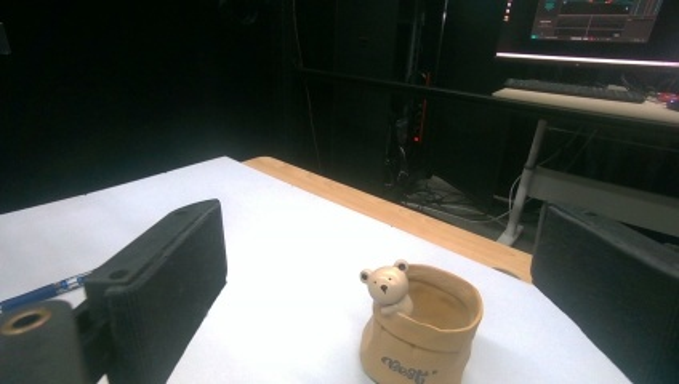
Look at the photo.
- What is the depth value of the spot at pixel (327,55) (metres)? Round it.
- About 1.43 metres.
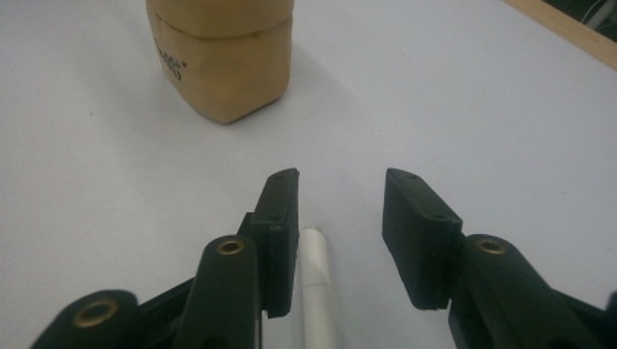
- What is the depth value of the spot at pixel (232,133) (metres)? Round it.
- About 0.19 metres.
